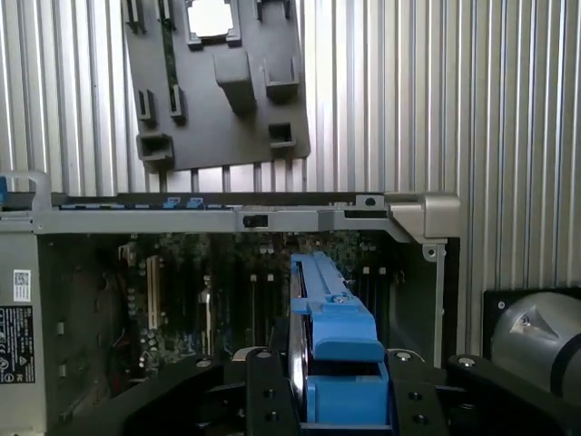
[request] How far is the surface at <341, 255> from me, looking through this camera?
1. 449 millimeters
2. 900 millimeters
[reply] 1. 449 millimeters
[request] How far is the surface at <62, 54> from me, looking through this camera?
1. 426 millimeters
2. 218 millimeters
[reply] 1. 426 millimeters
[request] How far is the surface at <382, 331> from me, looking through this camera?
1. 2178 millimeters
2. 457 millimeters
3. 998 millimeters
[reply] 2. 457 millimeters
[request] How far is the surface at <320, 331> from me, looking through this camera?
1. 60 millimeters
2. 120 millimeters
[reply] 2. 120 millimeters
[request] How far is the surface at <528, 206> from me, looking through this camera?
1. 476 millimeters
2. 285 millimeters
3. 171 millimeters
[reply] 1. 476 millimeters
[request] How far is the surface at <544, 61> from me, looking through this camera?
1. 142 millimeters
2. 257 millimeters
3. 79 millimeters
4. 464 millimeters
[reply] 4. 464 millimeters
